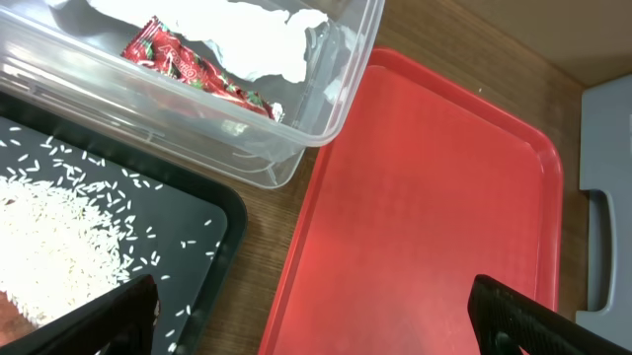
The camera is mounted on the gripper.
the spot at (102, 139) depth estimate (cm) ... 21.3
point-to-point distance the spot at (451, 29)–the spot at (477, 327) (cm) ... 40.4
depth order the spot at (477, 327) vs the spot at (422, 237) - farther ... spot at (422, 237)
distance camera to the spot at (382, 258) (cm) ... 29.9
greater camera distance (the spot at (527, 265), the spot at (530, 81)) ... spot at (530, 81)
